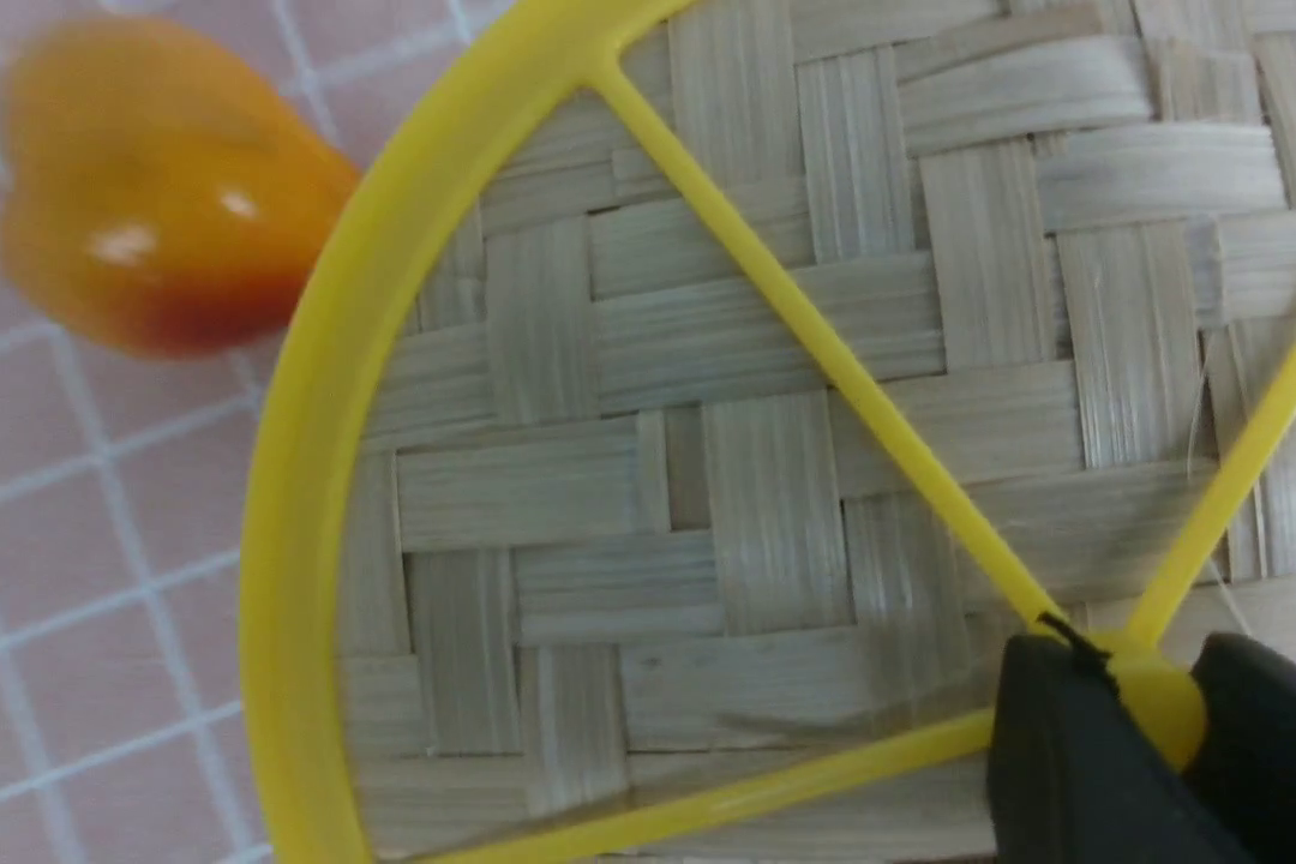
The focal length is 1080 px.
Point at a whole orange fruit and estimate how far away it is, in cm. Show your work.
Location: (137, 192)
Edges: (78, 334), (220, 47)
Apparent size = √((220 − 78)² + (334 − 47)²) = 320 px
Real size ≈ 8.0 cm
Distance = focal length × real size ÷ apparent size = 1080 × 8.0 ÷ 320 = 27.0 cm
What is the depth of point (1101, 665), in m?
0.107
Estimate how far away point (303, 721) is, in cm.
14.4
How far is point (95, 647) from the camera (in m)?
0.308
